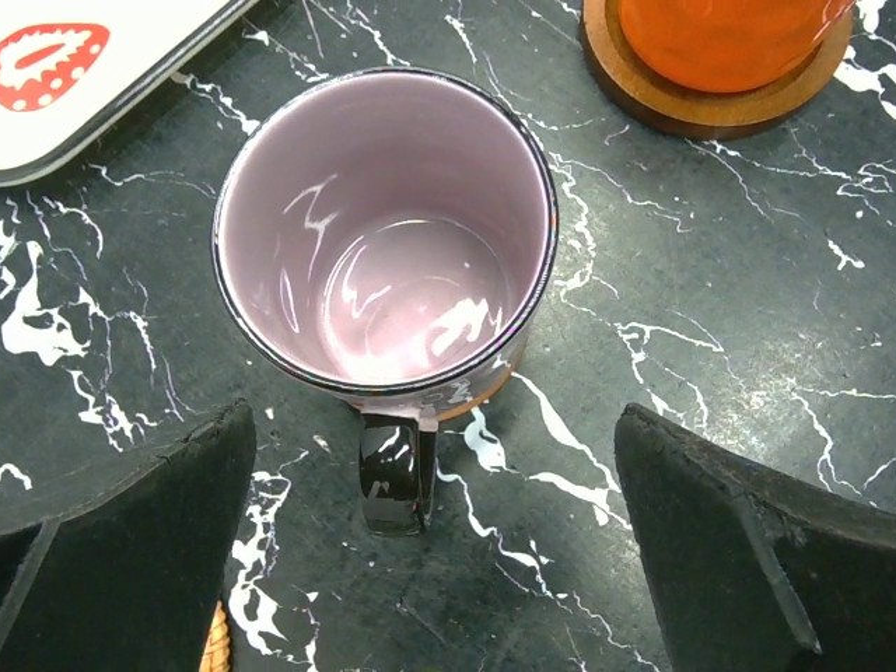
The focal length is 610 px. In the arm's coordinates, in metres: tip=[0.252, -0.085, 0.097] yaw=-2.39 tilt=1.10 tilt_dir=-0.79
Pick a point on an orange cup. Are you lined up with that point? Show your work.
Orange cup: pixel (723, 45)
Where the gripper would land, going straight down: (434, 415)
Error right in the picture ≈ 0.099 m
Error up in the picture ≈ 0.134 m
Picture right, in the arm's axes = (cos(yaw), sin(yaw)) = (cos(-2.39), sin(-2.39)) = (-0.731, -0.683)
Picture up, in the arm's axes = (-sin(yaw), cos(yaw)) = (0.683, -0.731)
Move = error right × picture right + error up × picture up = 0.099 × (-0.731, -0.683) + 0.134 × (0.683, -0.731) = (0.019, -0.166) m
Target = tip + move = (0.252, -0.085) + (0.019, -0.166) = (0.271, -0.251) m
Length of the move = √(0.019² + (-0.166)²) = 0.167 m
Lined up (within 0.02 m)? 0.167 ≥ 0.02, so no
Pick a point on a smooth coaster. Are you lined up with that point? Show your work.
Smooth coaster: pixel (686, 112)
Where the gripper would land, going straight down: (434, 415)
Error right in the picture ≈ 0.097 m
Error up in the picture ≈ 0.129 m
Picture right, in the arm's axes = (cos(yaw), sin(yaw)) = (cos(-2.39), sin(-2.39)) = (-0.731, -0.683)
Picture up, in the arm's axes = (-sin(yaw), cos(yaw)) = (0.683, -0.731)
Move = error right × picture right + error up × picture up = 0.097 × (-0.731, -0.683) + 0.129 × (0.683, -0.731) = (0.017, -0.161) m
Target = tip + move = (0.252, -0.085) + (0.017, -0.161) = (0.269, -0.246) m
Length of the move = √(0.017² + (-0.161)²) = 0.162 m
Lined up (within 0.02 m)? 0.162 ≥ 0.02, so no
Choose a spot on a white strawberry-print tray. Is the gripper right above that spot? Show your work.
White strawberry-print tray: pixel (14, 76)
Where the gripper would land, going straight down: (434, 415)
Error right in the picture ≈ -0.200 m
Error up in the picture ≈ 0.164 m
Picture right, in the arm's axes = (cos(yaw), sin(yaw)) = (cos(-2.39), sin(-2.39)) = (-0.731, -0.683)
Picture up, in the arm's axes = (-sin(yaw), cos(yaw)) = (0.683, -0.731)
Move = error right × picture right + error up × picture up = -0.200 × (-0.731, -0.683) + 0.164 × (0.683, -0.731) = (0.258, 0.017) m
Target = tip + move = (0.252, -0.085) + (0.258, 0.017) = (0.510, -0.068) m
Length of the move = √(0.258² + 0.017²) = 0.259 m
Lined up (within 0.02 m)? 0.259 ≥ 0.02, so no
